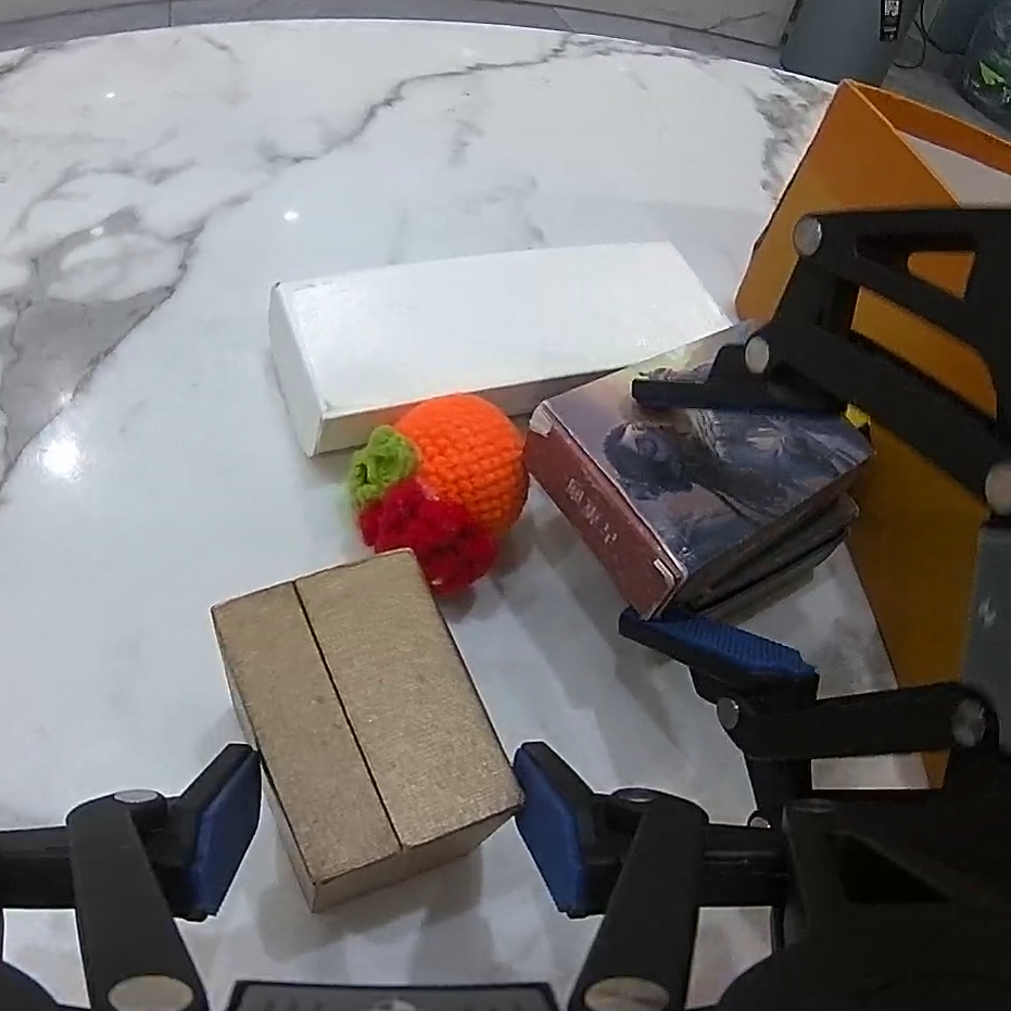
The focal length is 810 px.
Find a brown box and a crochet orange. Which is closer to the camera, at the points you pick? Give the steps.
Brown box: at (355, 697), depth ≈ 14.5 cm
Crochet orange: at (470, 447), depth ≈ 20.9 cm
Compare the depths: 14.5 < 20.9
Answer: brown box
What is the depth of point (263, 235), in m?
0.308
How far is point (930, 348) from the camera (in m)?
0.202
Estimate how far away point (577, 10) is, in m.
1.468
